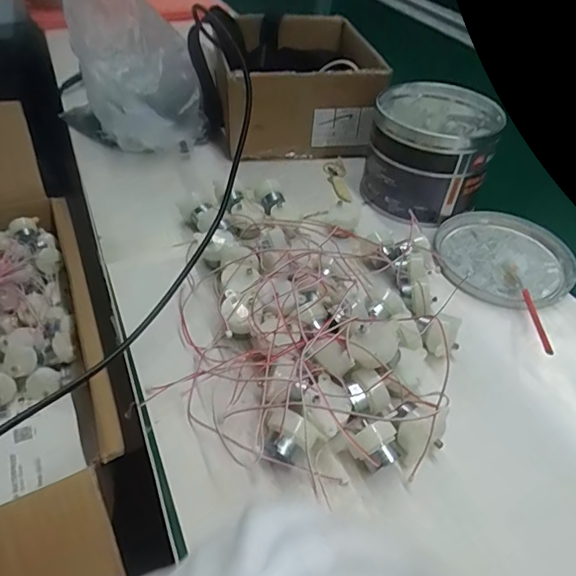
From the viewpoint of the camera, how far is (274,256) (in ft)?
1.355

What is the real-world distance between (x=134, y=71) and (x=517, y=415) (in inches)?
19.54

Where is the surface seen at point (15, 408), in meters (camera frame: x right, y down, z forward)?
(-0.280, 0.125, 0.492)

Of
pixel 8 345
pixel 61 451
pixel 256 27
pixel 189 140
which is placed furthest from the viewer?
pixel 256 27

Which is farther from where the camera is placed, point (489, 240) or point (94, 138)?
point (94, 138)

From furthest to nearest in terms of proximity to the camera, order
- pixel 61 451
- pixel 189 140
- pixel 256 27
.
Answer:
pixel 256 27
pixel 189 140
pixel 61 451

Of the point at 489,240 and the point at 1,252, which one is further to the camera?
the point at 1,252

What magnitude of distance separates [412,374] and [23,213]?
1.811 ft

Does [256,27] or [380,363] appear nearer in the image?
[380,363]

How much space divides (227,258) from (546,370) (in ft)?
0.890

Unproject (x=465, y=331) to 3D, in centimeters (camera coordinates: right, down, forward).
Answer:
(14.3, 3.5, 38.4)

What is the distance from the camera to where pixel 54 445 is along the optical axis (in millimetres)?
463

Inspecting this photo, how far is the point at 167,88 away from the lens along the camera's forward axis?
0.524m

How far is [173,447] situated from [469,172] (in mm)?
363

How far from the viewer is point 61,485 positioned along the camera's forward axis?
13.75 inches

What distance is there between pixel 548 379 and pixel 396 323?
138 mm

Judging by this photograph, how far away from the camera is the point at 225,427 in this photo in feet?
1.067

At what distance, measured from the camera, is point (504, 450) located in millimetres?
324

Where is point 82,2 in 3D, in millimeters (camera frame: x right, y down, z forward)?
(-229, -317, 529)

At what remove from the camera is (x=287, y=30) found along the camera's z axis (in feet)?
2.102

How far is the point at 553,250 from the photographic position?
47.3cm

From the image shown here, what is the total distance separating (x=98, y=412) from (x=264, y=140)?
0.350 meters

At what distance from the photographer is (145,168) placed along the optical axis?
0.557m
